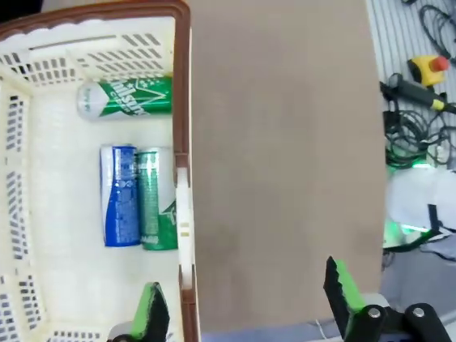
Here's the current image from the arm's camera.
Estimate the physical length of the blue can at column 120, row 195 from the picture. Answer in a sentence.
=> The longest measurement of the blue can at column 120, row 195 is around 126 mm.
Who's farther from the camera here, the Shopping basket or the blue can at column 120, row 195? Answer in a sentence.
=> Given the Shopping basket and the blue can at column 120, row 195, the farther one from the lens is the blue can.
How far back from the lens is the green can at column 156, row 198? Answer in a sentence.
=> From the lens, the green can at column 156, row 198 is about 363 mm away.
